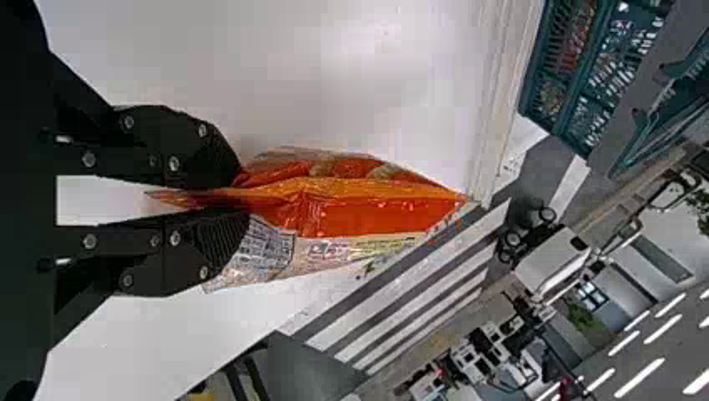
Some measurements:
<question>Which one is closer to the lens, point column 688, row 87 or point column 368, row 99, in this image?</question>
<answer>point column 368, row 99</answer>
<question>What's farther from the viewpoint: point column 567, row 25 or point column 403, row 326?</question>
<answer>point column 403, row 326</answer>
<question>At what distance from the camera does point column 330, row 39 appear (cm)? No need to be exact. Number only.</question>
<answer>29</answer>
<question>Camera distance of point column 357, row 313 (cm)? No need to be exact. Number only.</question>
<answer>322</answer>
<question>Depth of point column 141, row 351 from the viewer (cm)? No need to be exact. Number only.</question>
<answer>44</answer>
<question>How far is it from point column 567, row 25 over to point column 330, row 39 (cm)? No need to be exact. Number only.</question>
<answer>28</answer>
